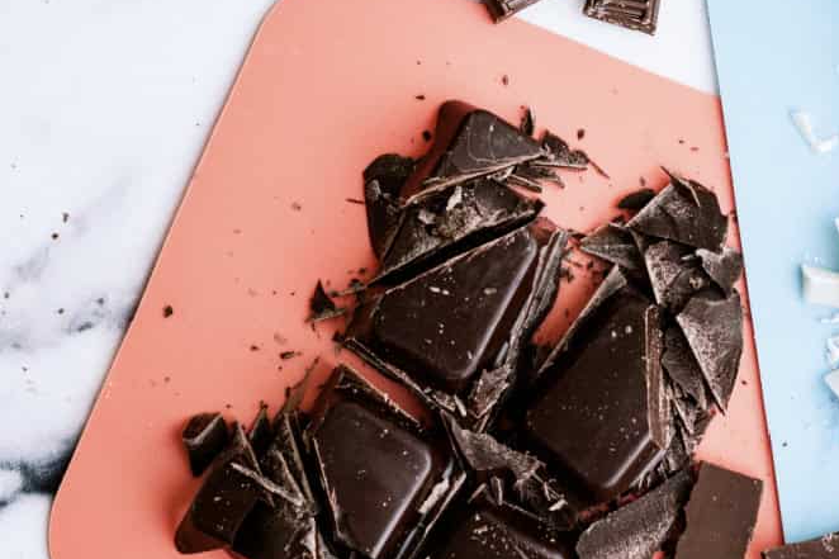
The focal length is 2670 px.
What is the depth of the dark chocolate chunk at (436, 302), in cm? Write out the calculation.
Endpoints: (525, 226), (417, 382)
Physical size ≈ 4.6 cm
Size in the image = sqrt((525 - 417)^2 + (382 - 226)^2) = 190 px
Distance = focal length * physical size / size in the image = 2670 * 4.6 / 190 = 64.6 cm
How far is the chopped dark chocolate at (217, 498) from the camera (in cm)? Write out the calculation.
Endpoints: (245, 444), (178, 552)
Physical size ≈ 3.0 cm
Size in the image = sqrt((245 - 178)^2 + (552 - 444)^2) = 127 px
Distance = focal length * physical size / size in the image = 2670 * 3.0 / 127 = 63.1 cm
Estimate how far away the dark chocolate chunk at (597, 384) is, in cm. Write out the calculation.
Endpoints: (655, 307), (529, 448)
Physical size ≈ 4.6 cm
Size in the image = sqrt((655 - 529)^2 + (448 - 307)^2) = 189 px
Distance = focal length * physical size / size in the image = 2670 * 4.6 / 189 = 65.0 cm
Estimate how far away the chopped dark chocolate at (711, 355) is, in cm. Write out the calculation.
Endpoints: (719, 294), (719, 411)
Physical size ≈ 2.9 cm
Size in the image = 411 - 294 = 117 px
Distance = focal length * physical size / size in the image = 2670 * 2.9 / 117 = 66.2 cm
